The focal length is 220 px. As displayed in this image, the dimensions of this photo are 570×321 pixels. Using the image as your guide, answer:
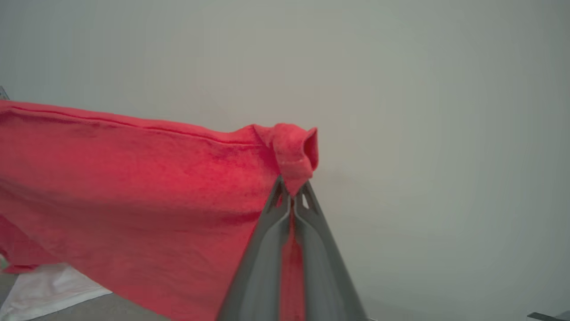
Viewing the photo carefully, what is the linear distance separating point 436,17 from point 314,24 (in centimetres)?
15.0

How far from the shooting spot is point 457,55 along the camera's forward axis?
0.853ft

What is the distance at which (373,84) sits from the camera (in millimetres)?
290

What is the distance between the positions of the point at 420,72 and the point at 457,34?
61 millimetres

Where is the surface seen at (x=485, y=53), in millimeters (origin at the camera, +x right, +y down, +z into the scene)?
(245, -130, 254)

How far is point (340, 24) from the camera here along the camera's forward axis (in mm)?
282

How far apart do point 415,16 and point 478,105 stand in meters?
0.137

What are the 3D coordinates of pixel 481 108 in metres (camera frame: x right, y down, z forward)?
(0.248, -0.065, 0.265)

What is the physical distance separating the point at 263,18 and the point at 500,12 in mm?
298

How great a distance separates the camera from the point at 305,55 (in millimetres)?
302

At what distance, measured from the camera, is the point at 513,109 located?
0.258 metres

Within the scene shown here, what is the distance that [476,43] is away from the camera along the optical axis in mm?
254

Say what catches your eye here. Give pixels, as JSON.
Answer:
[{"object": "garment", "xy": [134, 179]}]

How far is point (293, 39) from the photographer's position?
0.299 m

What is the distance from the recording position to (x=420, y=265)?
38.0 cm
